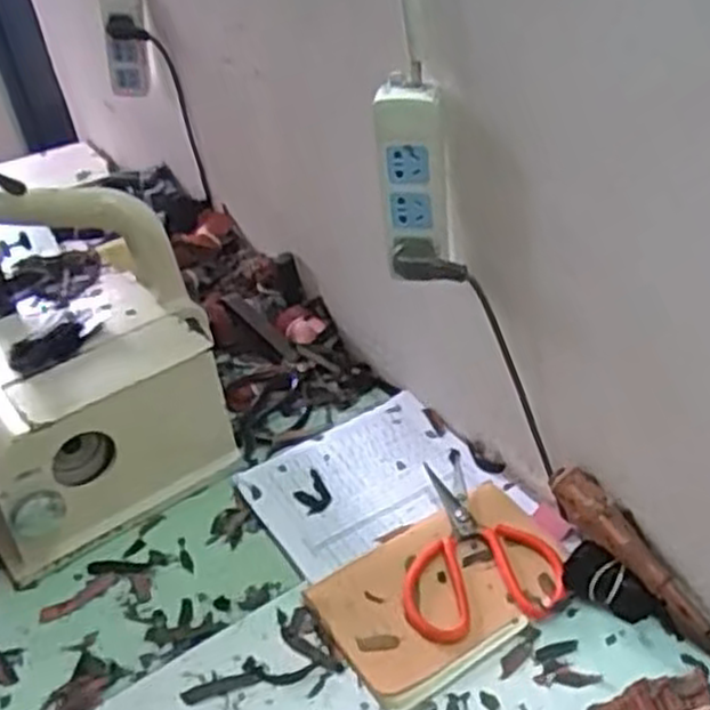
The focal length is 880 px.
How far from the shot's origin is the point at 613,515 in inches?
27.50

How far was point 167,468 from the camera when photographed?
0.883 meters

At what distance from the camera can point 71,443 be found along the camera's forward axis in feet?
2.710

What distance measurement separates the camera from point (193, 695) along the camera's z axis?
0.712 meters

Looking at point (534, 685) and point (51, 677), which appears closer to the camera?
point (534, 685)

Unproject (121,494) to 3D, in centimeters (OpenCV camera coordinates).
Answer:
(-21.9, 13.0, 86.7)

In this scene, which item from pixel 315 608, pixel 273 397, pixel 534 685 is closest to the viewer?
pixel 534 685

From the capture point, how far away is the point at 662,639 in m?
0.685

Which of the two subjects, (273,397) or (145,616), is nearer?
(145,616)

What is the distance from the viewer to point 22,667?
0.767 meters

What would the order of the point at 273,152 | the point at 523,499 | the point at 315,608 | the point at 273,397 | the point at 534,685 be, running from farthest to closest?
the point at 273,152
the point at 273,397
the point at 523,499
the point at 315,608
the point at 534,685

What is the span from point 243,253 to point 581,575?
65.0 centimetres

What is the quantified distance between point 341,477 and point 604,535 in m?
0.283

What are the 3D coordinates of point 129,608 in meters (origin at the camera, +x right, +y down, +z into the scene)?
(-0.192, 0.217, 0.797)

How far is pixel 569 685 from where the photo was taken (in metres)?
0.672

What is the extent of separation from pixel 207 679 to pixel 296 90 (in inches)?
25.63

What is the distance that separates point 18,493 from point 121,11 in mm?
632

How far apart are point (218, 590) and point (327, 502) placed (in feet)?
0.417

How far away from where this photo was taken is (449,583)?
0.745 metres

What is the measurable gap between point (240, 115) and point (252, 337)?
27.6 cm

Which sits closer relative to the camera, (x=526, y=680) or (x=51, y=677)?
(x=526, y=680)

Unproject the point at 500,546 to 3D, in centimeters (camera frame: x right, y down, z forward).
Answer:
(12.6, 16.4, 76.6)

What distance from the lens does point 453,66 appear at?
651mm
